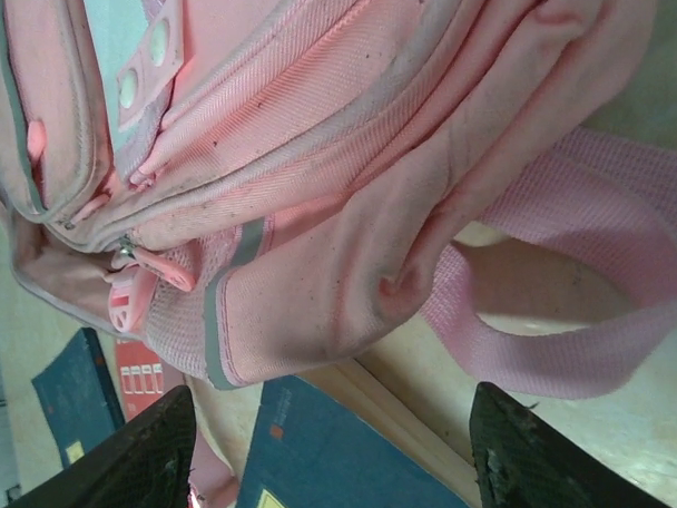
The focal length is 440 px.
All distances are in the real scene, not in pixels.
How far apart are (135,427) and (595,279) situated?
10.9cm

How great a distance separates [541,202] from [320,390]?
9.7cm

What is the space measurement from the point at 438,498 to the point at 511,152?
0.354ft

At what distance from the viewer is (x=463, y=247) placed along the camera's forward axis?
13.3cm

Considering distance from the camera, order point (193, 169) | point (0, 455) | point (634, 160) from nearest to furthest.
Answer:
point (634, 160) → point (193, 169) → point (0, 455)

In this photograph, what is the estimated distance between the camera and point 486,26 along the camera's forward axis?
0.281 feet

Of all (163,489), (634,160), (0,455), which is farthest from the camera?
(0,455)

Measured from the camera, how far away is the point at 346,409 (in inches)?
6.00

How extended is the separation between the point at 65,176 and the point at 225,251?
4.67 inches

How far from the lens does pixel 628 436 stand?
11.0 cm

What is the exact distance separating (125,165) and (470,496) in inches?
6.54

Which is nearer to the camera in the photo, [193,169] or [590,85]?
[590,85]

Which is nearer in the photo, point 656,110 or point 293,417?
point 656,110

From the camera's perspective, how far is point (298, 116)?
108mm

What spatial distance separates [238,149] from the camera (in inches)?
4.89

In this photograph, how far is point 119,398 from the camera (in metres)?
0.339

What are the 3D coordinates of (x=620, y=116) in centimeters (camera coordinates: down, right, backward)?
(-3.3, 6.7, -10.2)

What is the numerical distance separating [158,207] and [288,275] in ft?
0.216

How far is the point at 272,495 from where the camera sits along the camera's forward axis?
0.191m

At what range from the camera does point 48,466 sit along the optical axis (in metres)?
0.509

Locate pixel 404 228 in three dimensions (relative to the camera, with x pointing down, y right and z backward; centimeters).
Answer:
(-0.5, 1.4, -9.5)

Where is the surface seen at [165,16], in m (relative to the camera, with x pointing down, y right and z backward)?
(-0.075, -0.055, -0.135)

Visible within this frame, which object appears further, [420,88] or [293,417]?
[293,417]
